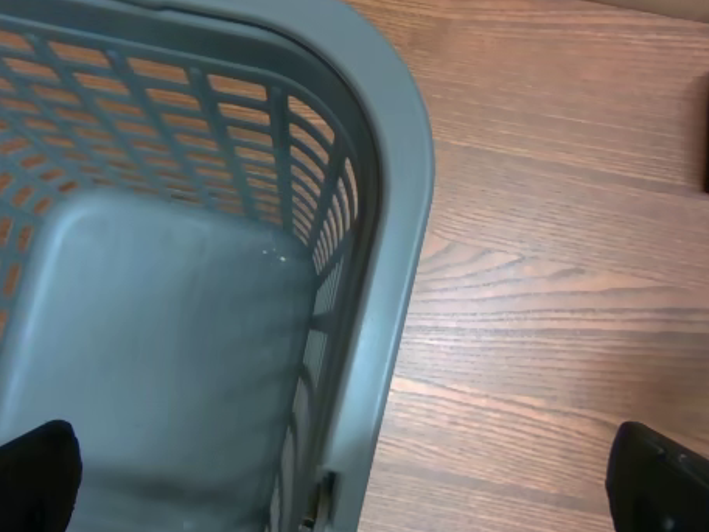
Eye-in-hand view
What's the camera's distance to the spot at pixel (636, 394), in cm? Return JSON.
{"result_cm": 43.4}

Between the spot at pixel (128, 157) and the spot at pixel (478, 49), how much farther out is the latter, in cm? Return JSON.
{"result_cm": 14.6}

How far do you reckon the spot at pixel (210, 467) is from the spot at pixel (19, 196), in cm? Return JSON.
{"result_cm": 25.2}

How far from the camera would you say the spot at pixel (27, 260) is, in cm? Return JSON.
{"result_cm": 39.6}

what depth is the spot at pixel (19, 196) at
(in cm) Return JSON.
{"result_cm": 36.6}

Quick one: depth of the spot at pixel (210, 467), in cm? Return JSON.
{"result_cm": 39.1}

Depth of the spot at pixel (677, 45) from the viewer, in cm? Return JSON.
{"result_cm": 47.8}

